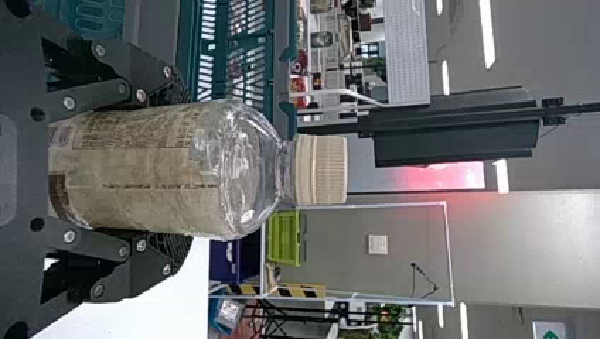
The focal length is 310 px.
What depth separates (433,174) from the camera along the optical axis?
2.144 meters

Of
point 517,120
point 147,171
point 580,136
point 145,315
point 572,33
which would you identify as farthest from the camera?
point 572,33

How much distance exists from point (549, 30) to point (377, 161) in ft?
9.229

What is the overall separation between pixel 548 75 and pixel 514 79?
49.9cm

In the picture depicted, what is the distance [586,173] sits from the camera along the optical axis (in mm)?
2369

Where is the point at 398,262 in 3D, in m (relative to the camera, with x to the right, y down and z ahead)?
(0.626, 0.629, 2.049)

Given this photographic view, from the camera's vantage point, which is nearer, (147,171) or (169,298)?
(147,171)

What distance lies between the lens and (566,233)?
1850mm

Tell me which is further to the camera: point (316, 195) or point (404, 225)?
point (404, 225)

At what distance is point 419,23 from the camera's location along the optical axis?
4.996ft

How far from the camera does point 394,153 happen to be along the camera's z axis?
4.926ft

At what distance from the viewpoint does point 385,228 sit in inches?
82.79

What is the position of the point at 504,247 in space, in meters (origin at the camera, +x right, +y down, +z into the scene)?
(1.256, 0.503, 1.915)

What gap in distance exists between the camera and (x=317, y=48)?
1.576 metres

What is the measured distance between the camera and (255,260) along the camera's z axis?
199.5 centimetres

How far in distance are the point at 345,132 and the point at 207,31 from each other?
969mm

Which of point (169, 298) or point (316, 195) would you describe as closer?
point (316, 195)

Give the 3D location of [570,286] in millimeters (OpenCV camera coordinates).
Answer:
(1573, 698, 1802)

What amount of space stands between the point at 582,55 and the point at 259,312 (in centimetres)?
355.4

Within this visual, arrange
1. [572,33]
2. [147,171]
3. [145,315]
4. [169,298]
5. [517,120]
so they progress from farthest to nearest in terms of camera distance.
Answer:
[572,33] → [517,120] → [169,298] → [145,315] → [147,171]

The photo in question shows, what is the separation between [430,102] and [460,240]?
1.016 m

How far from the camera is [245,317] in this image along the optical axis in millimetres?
2583

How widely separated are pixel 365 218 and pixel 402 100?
939 millimetres
